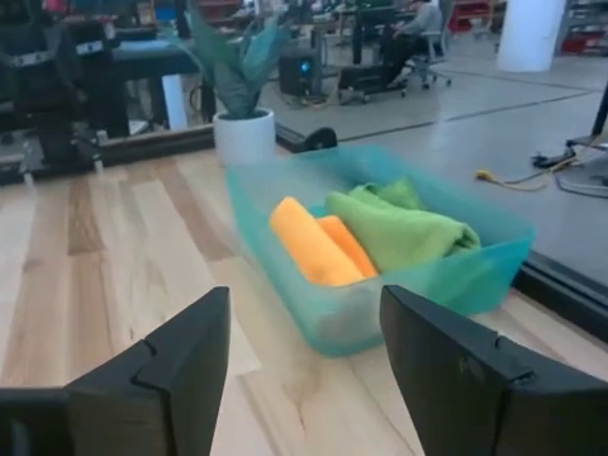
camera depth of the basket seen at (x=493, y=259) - 302mm
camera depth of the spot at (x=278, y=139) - 727mm
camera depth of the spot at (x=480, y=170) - 2926mm
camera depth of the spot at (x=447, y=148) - 3363mm
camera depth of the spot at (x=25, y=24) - 457mm
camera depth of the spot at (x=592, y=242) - 2091mm
